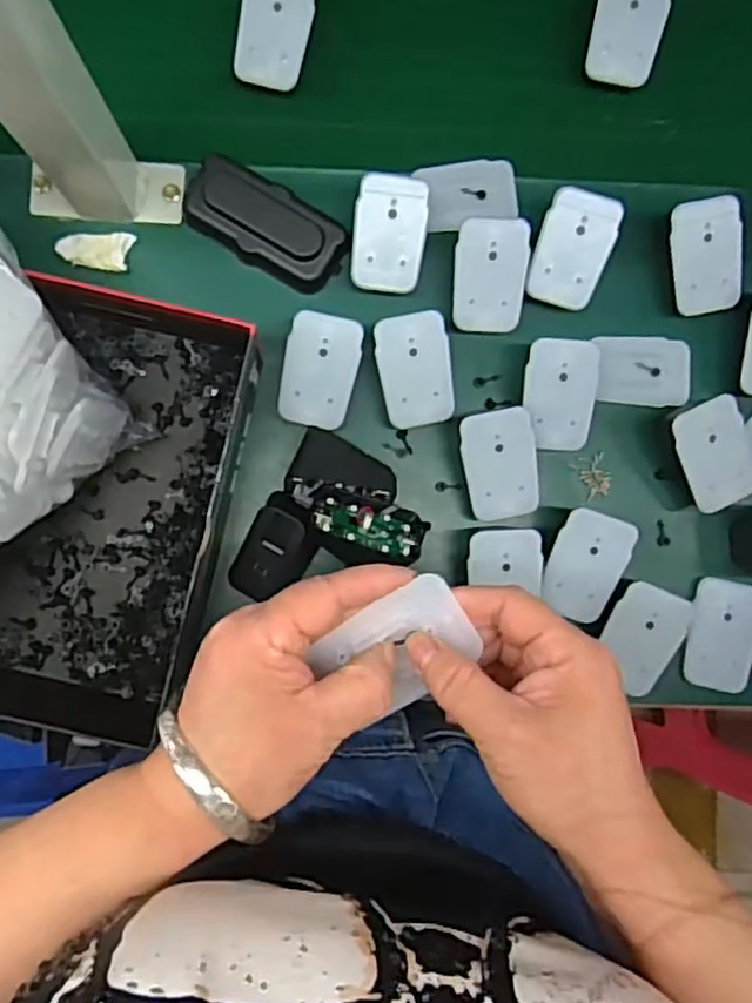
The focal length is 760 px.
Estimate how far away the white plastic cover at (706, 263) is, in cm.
48.9
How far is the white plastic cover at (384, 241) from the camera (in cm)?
48.4
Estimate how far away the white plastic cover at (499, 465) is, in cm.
47.9
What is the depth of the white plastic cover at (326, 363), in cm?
47.9
